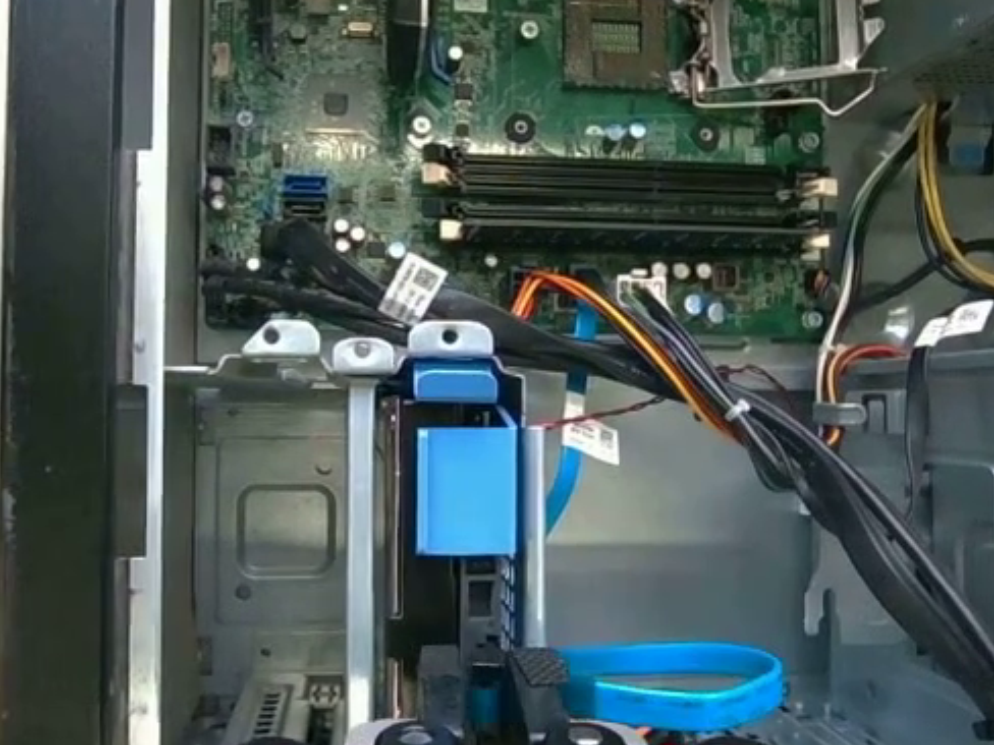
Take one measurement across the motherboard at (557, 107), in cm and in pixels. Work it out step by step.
Real span ≈ 24.1 cm
Edge pixels: (206, 107), (817, 107)
Span in the image = 817 − 206 = 611 px
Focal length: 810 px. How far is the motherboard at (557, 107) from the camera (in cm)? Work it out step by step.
Depth = focal length × real span / span in the image = 810 × 24.1 / 611 = 31.9 cm
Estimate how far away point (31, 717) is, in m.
0.140
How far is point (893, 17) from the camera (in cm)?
29.4
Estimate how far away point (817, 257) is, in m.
0.324
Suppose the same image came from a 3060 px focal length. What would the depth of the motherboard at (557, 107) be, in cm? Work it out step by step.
Depth = focal length × real span / span in the image = 3060 × 24.1 / 611 = 120.7 cm
